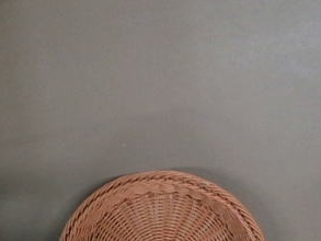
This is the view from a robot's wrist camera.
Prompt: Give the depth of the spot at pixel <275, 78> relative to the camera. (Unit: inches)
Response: 23.0in

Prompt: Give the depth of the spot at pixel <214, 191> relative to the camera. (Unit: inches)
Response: 21.2in

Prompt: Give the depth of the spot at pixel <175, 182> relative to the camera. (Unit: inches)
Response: 21.2in

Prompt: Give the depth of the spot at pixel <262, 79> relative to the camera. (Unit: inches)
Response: 23.1in

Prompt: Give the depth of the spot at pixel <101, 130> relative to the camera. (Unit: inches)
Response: 23.5in

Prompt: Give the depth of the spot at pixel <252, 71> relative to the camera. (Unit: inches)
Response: 23.0in

